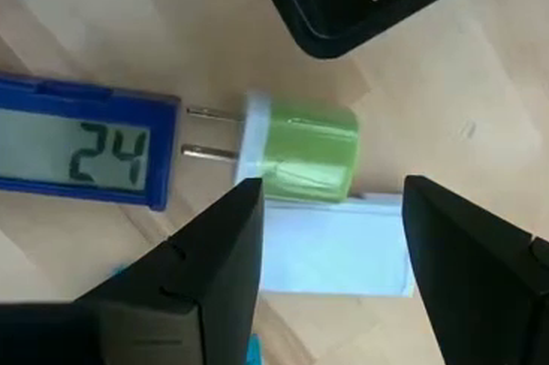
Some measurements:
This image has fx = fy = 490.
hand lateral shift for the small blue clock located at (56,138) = 87 millimeters left
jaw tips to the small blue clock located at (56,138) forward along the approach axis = 45 millimeters
